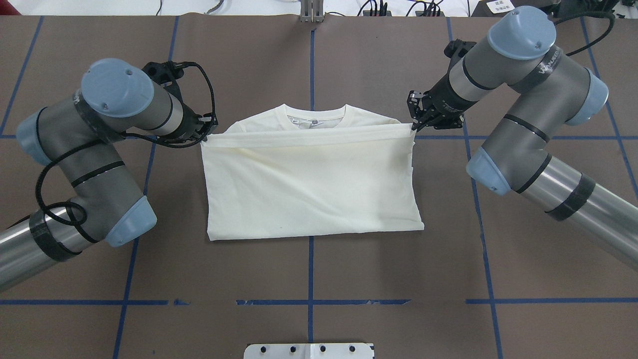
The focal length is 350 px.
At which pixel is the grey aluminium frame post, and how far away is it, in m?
(311, 10), 0.989 m
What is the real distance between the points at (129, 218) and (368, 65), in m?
0.734
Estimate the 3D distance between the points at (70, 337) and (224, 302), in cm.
32.0
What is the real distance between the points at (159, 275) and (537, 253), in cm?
85.4
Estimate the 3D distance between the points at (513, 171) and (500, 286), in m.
0.369
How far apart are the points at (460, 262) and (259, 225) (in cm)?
46.3
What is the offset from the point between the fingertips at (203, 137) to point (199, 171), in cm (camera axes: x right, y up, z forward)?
-3.5, -7.6, 7.4
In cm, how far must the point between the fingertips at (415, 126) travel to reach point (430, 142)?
13.3
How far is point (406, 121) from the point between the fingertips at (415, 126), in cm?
14.0
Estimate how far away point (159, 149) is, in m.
0.886
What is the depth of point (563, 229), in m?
0.822
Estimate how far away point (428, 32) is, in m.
1.026
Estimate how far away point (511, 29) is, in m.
0.467
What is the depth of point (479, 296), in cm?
76.4
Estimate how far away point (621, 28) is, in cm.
103.4
